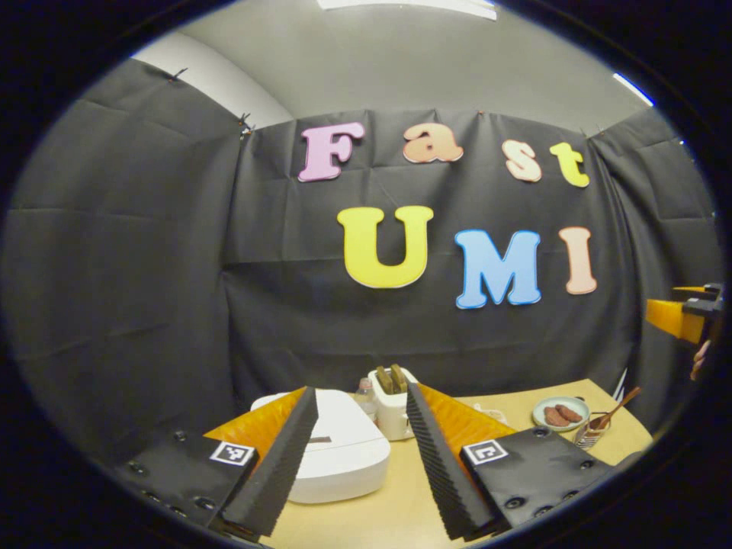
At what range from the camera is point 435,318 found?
2.826ft

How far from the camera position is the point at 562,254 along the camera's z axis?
75.6 cm

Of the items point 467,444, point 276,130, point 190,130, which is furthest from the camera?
point 276,130

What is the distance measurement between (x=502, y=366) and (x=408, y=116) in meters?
1.328

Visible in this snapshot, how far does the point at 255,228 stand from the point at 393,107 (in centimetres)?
95.2

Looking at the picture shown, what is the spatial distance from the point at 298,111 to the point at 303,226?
2.485 metres

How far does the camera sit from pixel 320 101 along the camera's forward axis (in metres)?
2.051

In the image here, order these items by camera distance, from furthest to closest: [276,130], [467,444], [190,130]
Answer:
[276,130], [190,130], [467,444]

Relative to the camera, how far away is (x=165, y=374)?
55.7 cm

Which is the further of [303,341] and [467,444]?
[303,341]

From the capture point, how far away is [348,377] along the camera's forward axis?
2.942 feet

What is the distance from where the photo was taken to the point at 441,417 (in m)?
0.097

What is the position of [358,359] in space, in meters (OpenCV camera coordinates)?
(-0.027, 0.377, 0.897)

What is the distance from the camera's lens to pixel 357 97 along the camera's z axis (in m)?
1.967

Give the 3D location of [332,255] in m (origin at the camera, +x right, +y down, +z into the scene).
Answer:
(-0.126, -0.081, 0.916)

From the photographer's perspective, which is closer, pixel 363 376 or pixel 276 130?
pixel 363 376

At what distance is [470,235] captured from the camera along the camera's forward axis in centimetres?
83.3

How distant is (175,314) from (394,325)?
0.821 meters

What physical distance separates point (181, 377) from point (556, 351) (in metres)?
1.496

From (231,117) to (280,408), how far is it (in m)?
1.555

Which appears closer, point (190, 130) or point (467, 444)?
point (467, 444)

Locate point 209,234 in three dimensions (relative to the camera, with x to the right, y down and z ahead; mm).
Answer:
(-661, -196, 864)

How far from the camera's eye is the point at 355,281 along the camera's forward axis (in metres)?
0.901
